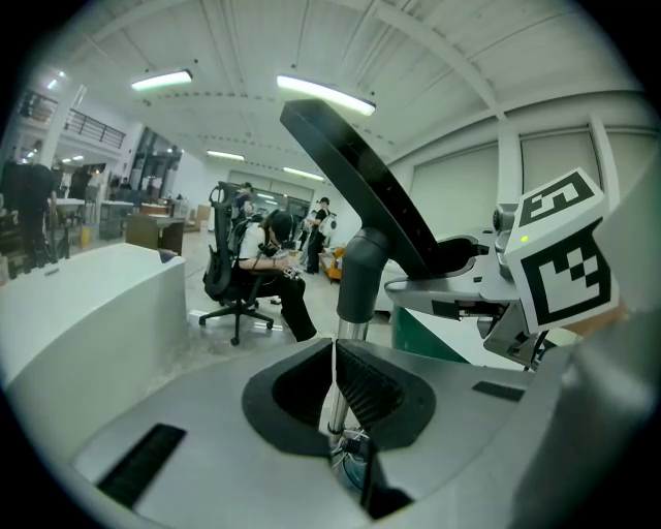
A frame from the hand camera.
Less than 210mm from the camera: is that where the grey collar located at [358, 274] is? Reply YES or NO. Answer: YES
What's the depth of the surface at [312, 130] in this frame? Answer: 95mm
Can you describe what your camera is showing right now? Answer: A fisheye view of a large white indoor workspace, with a shiny metal tube topped by a long black head between black gripper jaws, a cube with black-and-white markers on the right, and people in the background.
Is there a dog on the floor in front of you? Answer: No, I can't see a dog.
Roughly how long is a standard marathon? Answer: About 42 kilometres
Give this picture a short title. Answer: Gripper view of a busy workshop
distance camera the surface at [259, 127] Answer: 2579mm
